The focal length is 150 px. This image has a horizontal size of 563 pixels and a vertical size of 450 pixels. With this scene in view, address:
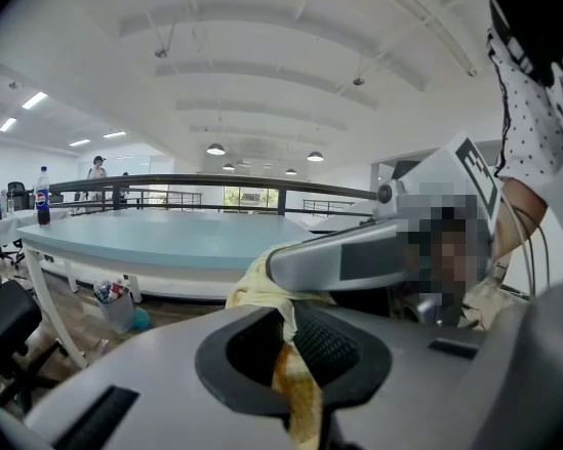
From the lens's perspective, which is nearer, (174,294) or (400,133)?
(174,294)

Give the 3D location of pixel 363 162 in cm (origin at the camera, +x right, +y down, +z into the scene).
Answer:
(242.3, -184.9, 401.3)

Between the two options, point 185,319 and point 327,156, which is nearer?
point 185,319

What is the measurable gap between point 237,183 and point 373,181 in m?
4.32

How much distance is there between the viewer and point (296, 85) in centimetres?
282.7

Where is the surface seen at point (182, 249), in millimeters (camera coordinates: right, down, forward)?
(-203, 51, 281)

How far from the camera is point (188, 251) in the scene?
0.901ft

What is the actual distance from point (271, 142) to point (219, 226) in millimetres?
5931

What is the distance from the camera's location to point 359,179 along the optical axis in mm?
4400

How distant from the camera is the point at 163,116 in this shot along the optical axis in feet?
9.71

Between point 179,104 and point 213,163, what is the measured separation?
312.4 centimetres

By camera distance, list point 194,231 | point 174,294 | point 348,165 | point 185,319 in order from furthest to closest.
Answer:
point 348,165
point 174,294
point 185,319
point 194,231

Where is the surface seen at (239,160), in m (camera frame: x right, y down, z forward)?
(-1.871, -2.864, 6.378)

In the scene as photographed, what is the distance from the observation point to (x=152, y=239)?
31.8cm

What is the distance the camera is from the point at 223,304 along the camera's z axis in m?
1.11

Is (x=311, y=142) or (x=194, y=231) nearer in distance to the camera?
(x=194, y=231)

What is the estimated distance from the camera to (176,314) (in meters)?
0.93

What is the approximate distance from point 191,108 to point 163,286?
4.71 m

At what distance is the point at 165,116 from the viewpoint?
3037 mm

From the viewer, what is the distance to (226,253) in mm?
288

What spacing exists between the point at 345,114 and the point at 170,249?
520.5 cm

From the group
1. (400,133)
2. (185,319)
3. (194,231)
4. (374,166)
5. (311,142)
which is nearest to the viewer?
(194,231)

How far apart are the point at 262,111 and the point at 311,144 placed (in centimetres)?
249.2
